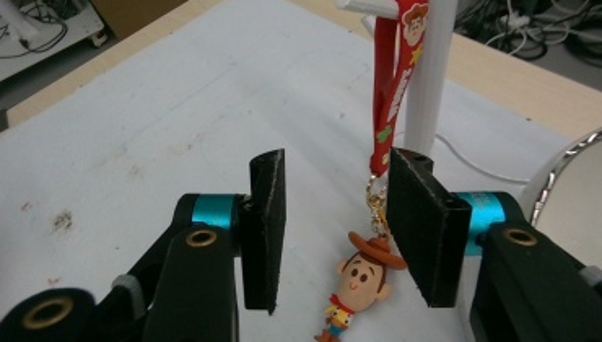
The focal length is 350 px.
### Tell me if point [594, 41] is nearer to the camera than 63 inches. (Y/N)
Y.

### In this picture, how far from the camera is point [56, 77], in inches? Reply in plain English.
The depth is 65.9 inches.

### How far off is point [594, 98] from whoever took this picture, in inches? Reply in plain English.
Depth: 11.2 inches.

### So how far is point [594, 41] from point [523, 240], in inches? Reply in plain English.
approx 56.8 inches

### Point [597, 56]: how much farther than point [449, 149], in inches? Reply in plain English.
Close to 32.6 inches.

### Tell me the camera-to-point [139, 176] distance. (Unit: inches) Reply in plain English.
Roughly 12.6 inches from the viewpoint.

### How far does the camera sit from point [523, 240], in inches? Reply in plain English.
It's roughly 2.8 inches from the lens.

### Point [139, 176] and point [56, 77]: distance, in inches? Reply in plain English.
They're about 69.2 inches apart.

